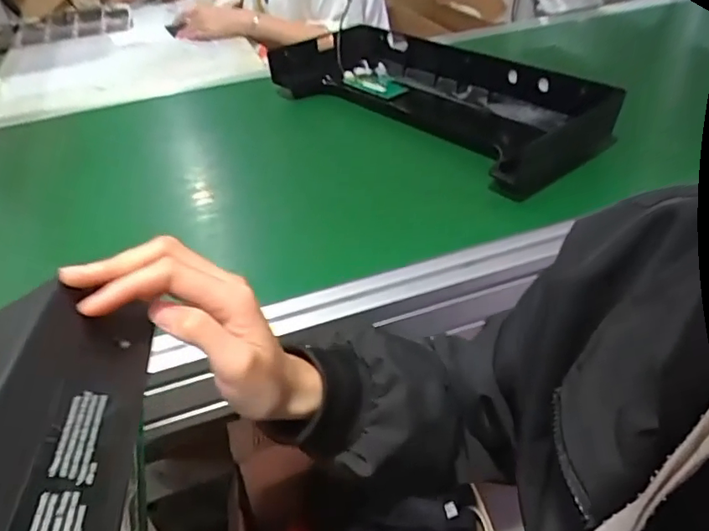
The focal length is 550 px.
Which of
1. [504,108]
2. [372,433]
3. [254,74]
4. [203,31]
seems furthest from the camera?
[203,31]

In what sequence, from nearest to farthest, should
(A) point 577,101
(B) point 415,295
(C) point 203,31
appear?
(B) point 415,295, (A) point 577,101, (C) point 203,31

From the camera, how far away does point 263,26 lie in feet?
3.661

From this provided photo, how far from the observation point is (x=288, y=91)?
2.867ft

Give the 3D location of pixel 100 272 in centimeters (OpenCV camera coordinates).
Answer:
(-12.3, 0.3, 26.9)

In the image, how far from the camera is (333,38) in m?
0.894

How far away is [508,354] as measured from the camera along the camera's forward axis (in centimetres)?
38.1

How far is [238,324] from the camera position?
284 millimetres

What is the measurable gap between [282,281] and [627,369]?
2.194 ft

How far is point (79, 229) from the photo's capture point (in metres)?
0.810

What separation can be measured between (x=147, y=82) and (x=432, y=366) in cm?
93.4

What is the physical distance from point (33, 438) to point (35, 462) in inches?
0.40

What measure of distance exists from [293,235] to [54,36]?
2.529 ft

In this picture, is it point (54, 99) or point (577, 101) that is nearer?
point (577, 101)

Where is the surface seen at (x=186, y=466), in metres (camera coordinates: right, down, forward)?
(-0.304, 0.365, 1.003)

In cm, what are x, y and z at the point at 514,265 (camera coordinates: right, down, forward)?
(15.3, 0.0, 53.1)

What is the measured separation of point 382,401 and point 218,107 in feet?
2.089

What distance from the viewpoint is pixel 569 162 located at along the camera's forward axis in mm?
644

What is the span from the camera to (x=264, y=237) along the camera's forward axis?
0.836 metres

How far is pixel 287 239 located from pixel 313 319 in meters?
0.362

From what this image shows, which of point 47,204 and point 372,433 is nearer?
point 372,433

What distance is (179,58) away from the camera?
1.086 m

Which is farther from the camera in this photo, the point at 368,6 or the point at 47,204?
the point at 368,6
